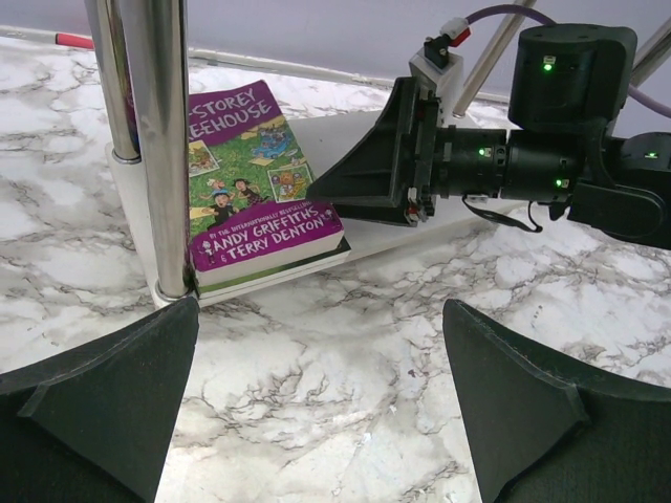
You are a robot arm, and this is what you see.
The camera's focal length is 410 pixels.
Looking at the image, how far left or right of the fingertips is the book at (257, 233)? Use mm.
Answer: 62 to the left
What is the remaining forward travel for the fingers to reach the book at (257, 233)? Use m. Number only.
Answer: 0.157
